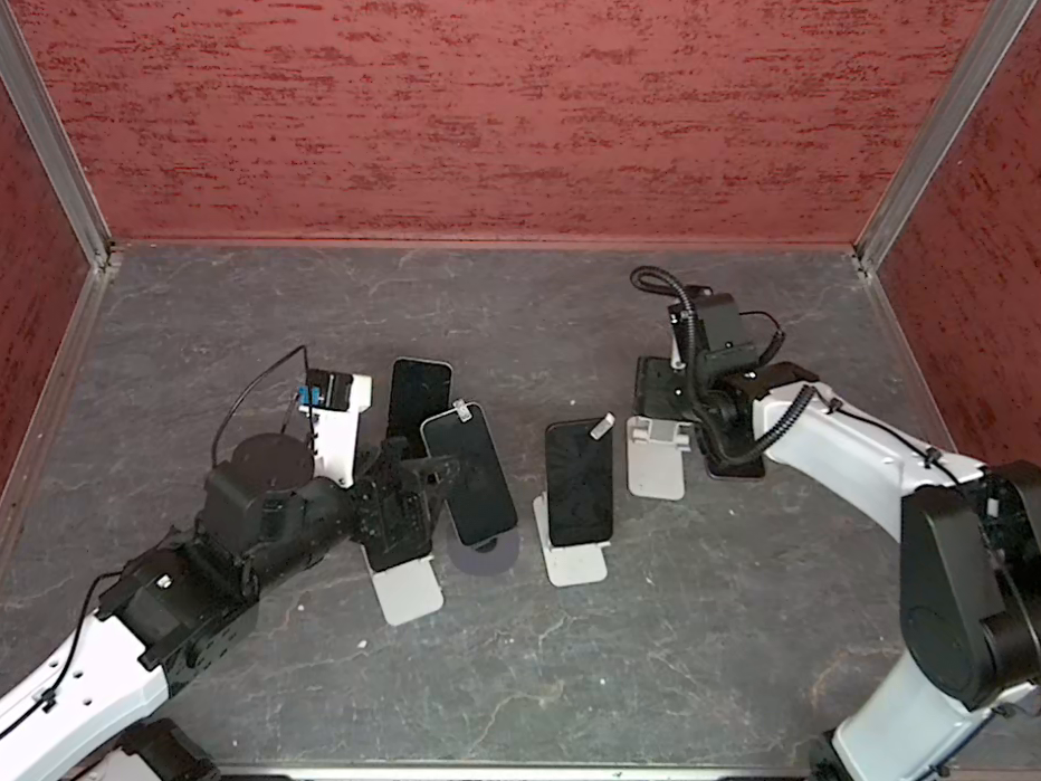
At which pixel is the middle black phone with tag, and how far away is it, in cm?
(582, 454), 85.5 cm
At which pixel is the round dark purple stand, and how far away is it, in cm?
(492, 556), 92.4 cm
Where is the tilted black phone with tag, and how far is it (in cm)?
(461, 440), 85.9 cm
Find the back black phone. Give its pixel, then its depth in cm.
(417, 388), 94.4 cm
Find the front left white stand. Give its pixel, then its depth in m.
(407, 590), 0.888 m
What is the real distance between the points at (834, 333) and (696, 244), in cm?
25.1
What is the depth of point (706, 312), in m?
0.74
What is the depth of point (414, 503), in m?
0.64
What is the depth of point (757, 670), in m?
0.85
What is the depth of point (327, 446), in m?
0.65
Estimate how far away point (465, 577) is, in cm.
90.9
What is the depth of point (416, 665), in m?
0.85
